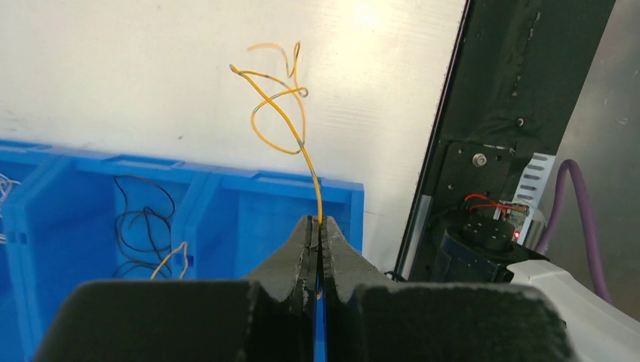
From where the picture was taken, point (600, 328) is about 19.5 cm away.
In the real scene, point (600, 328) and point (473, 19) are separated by 27.1 cm, point to point.
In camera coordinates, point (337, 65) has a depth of 33.1 cm.
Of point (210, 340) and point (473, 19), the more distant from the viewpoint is point (473, 19).
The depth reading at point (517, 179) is 32.8 cm.
